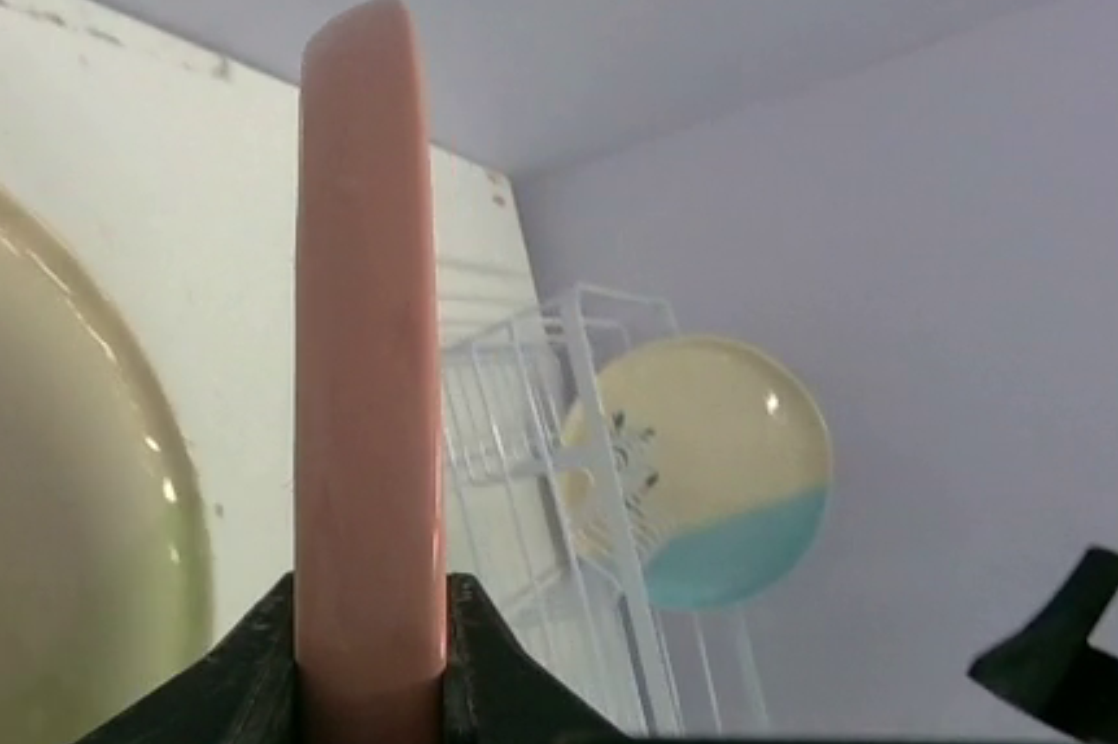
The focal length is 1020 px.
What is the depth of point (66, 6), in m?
0.373
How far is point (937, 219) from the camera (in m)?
0.805
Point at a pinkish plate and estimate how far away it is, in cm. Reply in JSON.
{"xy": [367, 234], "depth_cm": 10.8}
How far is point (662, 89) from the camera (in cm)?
73.8
